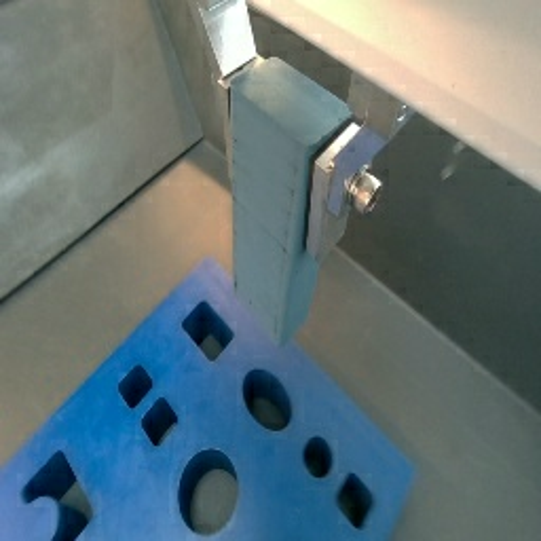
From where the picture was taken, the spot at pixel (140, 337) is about 11.4 inches away.
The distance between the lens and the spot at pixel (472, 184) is 11.0 inches.
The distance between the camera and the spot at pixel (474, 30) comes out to 2.6 inches.
